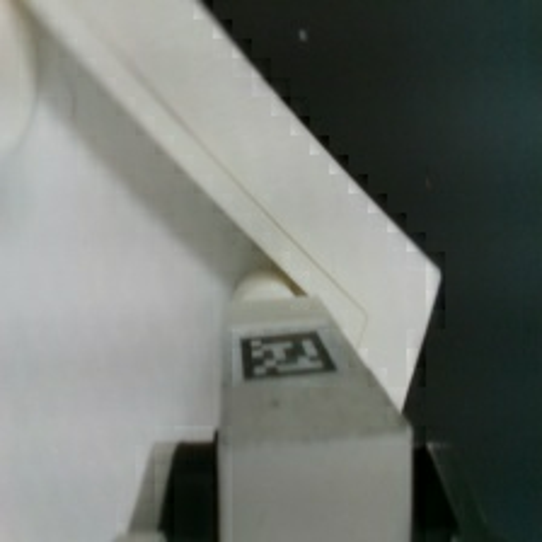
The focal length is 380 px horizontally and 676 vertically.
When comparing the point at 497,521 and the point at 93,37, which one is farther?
the point at 497,521

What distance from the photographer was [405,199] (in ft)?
0.541

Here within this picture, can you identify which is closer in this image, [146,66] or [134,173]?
[146,66]

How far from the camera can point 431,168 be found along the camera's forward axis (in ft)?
0.544

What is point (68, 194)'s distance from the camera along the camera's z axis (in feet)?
0.478

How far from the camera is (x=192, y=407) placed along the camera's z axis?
15.6 centimetres

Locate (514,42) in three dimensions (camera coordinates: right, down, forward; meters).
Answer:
(0.105, -0.056, 0.168)

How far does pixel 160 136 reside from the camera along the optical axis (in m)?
0.123

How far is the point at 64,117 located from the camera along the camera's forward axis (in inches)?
5.66

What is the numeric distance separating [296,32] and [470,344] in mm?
109

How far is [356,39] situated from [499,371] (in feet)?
0.347

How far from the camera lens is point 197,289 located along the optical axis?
0.504ft

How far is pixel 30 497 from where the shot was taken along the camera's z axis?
5.90 inches

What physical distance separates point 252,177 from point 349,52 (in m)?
0.060

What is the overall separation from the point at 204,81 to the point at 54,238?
0.071 m

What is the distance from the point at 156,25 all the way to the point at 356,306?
0.277 ft

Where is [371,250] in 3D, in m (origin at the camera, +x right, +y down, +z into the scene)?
(0.034, -0.003, 0.134)

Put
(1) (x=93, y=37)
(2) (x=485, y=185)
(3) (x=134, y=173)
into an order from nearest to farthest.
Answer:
(1) (x=93, y=37) < (3) (x=134, y=173) < (2) (x=485, y=185)

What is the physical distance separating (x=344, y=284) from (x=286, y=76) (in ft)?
0.183

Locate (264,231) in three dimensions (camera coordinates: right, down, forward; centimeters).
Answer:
(-0.3, -0.7, 13.0)

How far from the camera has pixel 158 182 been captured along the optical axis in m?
0.150

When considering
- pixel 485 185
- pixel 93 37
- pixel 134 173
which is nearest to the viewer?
pixel 93 37

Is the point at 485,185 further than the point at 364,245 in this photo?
Yes
